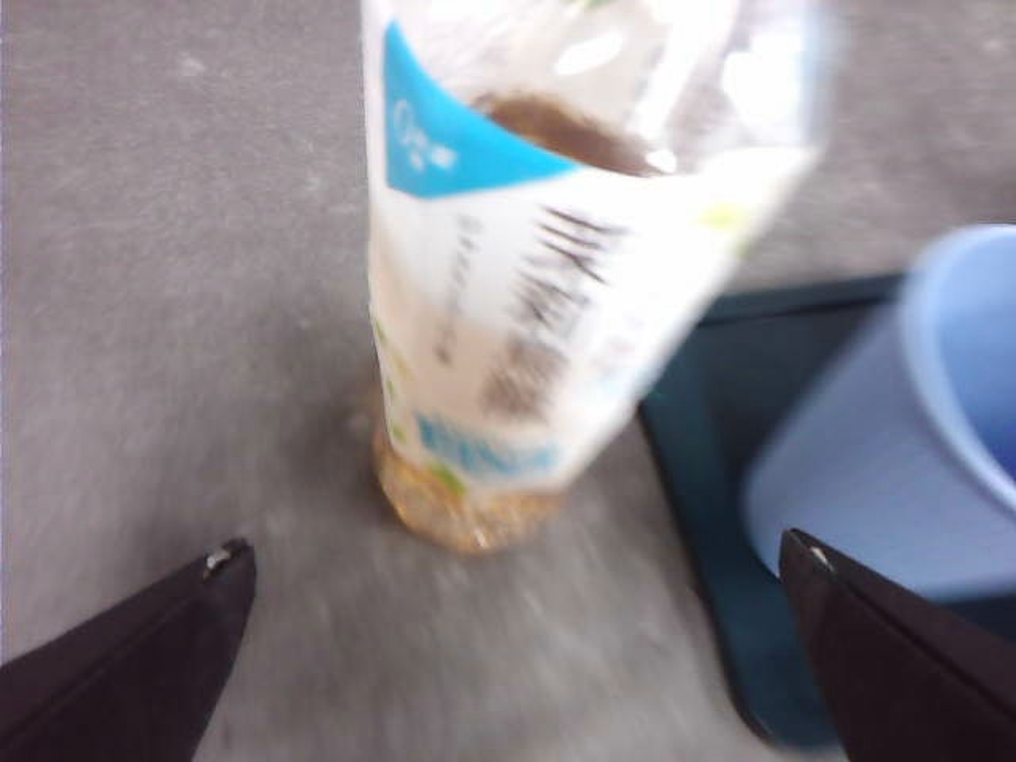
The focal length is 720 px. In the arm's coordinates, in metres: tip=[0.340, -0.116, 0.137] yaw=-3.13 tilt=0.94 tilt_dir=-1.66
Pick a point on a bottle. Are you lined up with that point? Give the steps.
Bottle: pixel (513, 300)
Going straight down, the gripper lands at: (474, 682)
Gap right in the image ≈ -0.008 m (measured in the arm's xy plane; from this camera angle, the point appears right of the landing spot)
Gap up in the image ≈ 0.017 m
Image right, in the arm's axes = (cos(yaw), sin(yaw)) = (cos(-3.13), sin(-3.13)) = (-1.000, -0.012)
Image up, in the arm's axes = (-sin(yaw), cos(yaw)) = (0.012, -1.000)
Move = gap right × image right + gap up × image up = -0.008 × (-1.000, -0.012) + 0.017 × (0.012, -1.000) = (0.008, -0.017) m
Target = tip + move = (0.340, -0.116) + (0.008, -0.017) = (0.348, -0.133) m
Length of the move = √(0.008² + (-0.017)²) = 0.019 m
Lined up (within 0.02 m)? 0.019 < 0.02, so yes
